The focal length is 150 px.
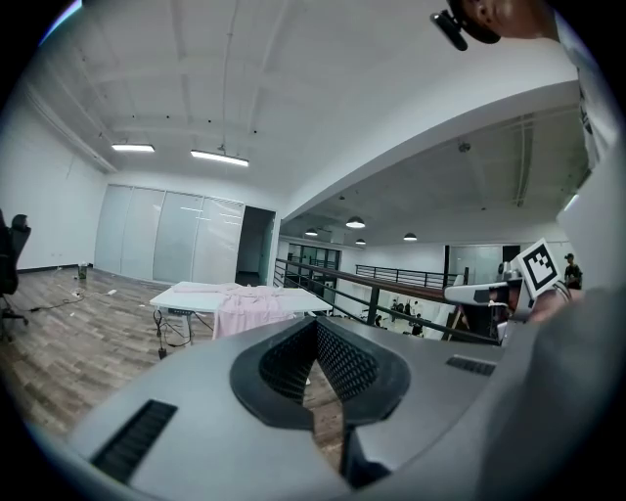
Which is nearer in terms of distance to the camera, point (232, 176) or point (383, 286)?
point (383, 286)

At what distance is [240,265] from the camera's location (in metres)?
6.25

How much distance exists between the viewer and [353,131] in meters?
1.61

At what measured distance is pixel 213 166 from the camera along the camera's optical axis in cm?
320.4

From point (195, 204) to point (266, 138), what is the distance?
239.5cm

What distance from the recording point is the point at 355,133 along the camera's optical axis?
1.56 metres

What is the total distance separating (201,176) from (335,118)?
344.4cm

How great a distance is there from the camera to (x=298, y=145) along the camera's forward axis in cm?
306.0

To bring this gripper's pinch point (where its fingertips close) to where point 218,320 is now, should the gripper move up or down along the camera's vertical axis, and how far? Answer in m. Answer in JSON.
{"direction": "down", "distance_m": 0.366}

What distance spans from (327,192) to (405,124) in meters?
1.39

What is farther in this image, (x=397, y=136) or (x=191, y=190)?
(x=191, y=190)

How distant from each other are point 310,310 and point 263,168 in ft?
13.52

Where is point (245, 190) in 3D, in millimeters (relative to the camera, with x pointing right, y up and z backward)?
(-1798, 1514, -3636)

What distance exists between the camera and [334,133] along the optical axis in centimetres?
205.4

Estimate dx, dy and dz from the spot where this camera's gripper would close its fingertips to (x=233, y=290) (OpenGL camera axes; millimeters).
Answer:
(-646, -306, -980)

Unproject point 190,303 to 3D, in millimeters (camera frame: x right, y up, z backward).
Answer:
(-702, -335, -676)

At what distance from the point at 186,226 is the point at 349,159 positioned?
385.6 centimetres

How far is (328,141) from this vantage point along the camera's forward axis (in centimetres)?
220.4

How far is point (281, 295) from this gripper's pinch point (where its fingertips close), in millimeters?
1192

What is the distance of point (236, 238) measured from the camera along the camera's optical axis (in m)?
3.57

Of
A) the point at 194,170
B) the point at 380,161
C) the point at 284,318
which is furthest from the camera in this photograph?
the point at 194,170

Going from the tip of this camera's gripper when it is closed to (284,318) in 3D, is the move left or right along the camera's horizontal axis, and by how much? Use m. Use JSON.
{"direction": "left", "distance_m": 0.186}

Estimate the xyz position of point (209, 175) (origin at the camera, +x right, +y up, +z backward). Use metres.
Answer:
(-2.670, 1.856, -3.188)

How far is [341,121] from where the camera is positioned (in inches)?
74.05

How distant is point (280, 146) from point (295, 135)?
1.678ft

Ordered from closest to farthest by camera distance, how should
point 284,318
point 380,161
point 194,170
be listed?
point 284,318 < point 380,161 < point 194,170

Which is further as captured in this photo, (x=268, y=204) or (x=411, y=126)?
(x=268, y=204)
